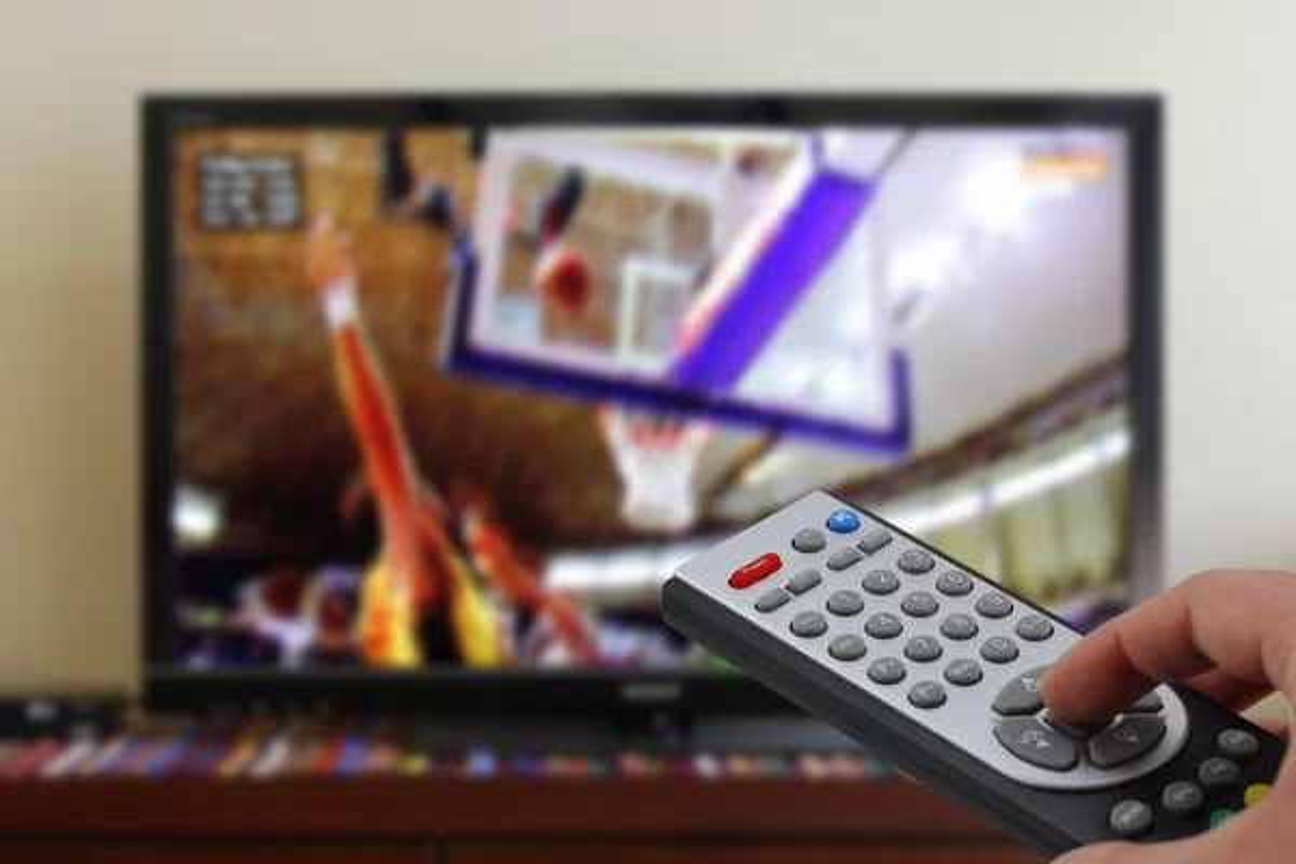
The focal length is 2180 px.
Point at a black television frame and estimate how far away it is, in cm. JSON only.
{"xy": [590, 111], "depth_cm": 213.2}
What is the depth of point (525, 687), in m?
2.120
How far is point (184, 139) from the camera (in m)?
2.145
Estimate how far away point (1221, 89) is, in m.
2.351
